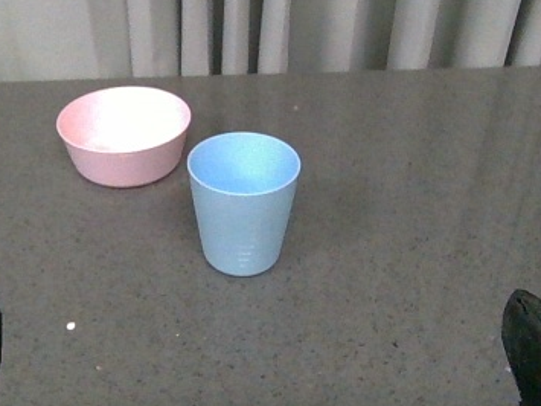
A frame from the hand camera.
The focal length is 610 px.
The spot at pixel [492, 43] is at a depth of 74.1 centimetres.
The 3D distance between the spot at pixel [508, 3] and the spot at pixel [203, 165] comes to 46.5 centimetres.
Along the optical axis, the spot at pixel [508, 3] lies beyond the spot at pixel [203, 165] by 27.9 centimetres.
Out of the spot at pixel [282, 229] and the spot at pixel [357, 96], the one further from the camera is the spot at pixel [357, 96].
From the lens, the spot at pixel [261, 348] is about 38.9 centimetres away.
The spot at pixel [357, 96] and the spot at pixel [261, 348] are 37.9 centimetres apart.
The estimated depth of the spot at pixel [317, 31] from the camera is 72.8 centimetres.
